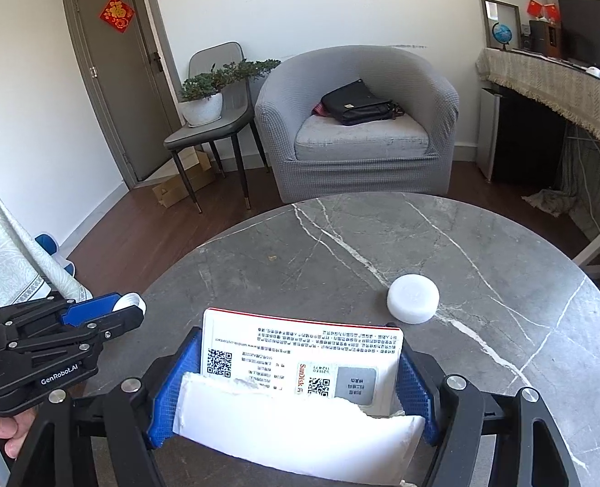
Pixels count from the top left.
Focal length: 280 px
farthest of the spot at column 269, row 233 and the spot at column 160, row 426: the spot at column 269, row 233
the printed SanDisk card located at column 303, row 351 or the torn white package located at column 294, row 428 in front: the torn white package
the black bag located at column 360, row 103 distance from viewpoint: 1027 millimetres
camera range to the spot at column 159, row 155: 2294 millimetres
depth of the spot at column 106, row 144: 1757 millimetres
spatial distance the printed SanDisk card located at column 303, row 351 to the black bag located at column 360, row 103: 1144 millimetres
